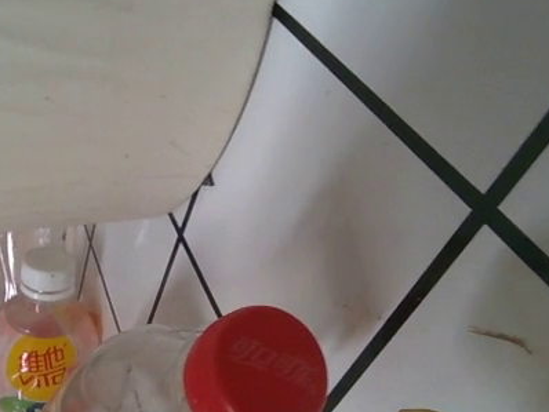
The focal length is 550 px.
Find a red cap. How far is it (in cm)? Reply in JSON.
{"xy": [254, 367], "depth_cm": 11.3}
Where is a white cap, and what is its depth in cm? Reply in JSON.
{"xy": [48, 270], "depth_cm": 29.9}
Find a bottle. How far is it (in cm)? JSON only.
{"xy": [46, 335], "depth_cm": 30.8}
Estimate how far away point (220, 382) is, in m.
0.11
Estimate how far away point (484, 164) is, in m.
0.10
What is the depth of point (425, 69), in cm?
11.5
